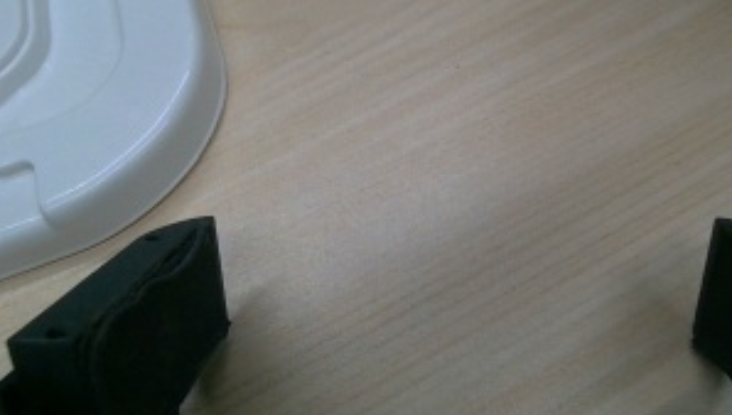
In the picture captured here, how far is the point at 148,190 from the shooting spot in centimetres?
11.4

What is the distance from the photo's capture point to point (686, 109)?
11.7 cm

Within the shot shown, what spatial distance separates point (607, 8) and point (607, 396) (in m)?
0.097

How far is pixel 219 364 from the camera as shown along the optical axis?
10.2 cm

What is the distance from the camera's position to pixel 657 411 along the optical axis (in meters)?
0.090

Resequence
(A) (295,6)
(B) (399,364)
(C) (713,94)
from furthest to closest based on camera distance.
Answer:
(A) (295,6) > (C) (713,94) > (B) (399,364)

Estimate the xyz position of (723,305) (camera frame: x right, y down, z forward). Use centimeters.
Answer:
(5.5, 1.5, 7.7)

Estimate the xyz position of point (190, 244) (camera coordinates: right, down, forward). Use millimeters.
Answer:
(-27, 6, 84)

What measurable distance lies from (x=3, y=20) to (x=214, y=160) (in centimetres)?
6.2

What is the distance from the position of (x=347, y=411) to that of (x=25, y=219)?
0.071 m

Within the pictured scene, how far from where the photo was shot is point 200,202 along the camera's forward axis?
11.8 cm

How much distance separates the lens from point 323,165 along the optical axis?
0.119m

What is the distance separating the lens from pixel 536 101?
12.2cm

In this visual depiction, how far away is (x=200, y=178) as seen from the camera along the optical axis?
0.395ft

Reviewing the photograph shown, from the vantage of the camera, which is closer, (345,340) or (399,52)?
(345,340)

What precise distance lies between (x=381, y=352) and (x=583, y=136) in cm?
6.5

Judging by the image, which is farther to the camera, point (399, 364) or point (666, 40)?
point (666, 40)

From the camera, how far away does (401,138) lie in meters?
0.121

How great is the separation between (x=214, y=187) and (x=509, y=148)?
65 millimetres

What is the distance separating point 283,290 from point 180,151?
38mm

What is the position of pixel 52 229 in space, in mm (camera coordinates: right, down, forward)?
(-60, 4, 108)

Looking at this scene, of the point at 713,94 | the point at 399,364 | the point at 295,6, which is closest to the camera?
the point at 399,364

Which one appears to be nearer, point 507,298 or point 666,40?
point 507,298
